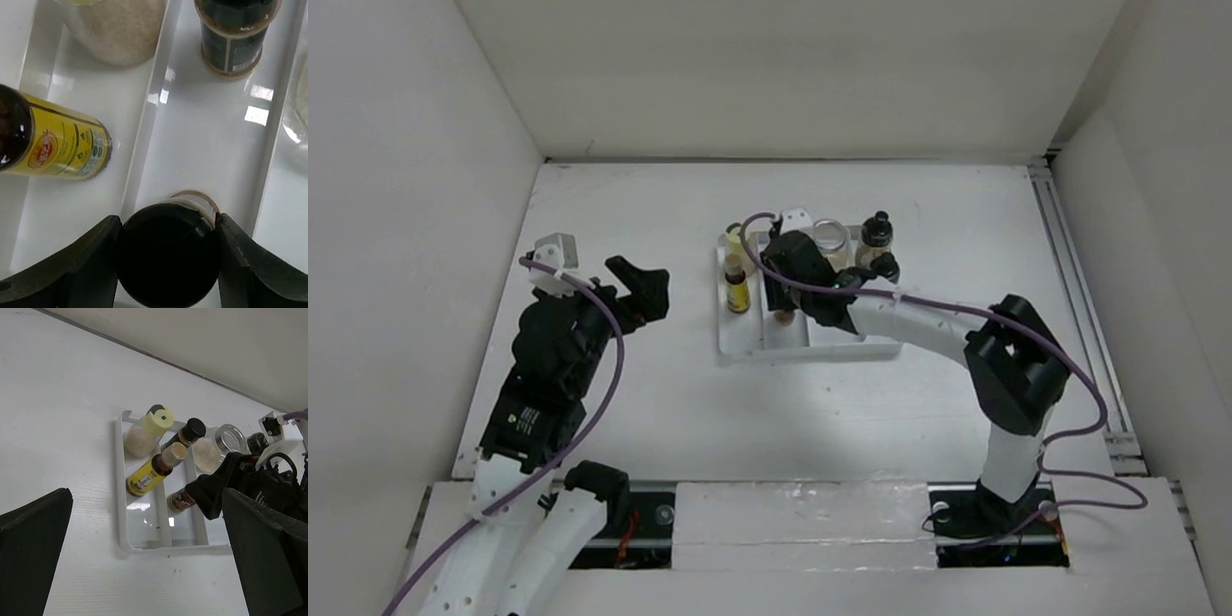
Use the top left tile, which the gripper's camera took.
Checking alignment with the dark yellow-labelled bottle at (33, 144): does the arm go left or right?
Left
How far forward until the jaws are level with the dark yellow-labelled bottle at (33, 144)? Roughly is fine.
2 centimetres
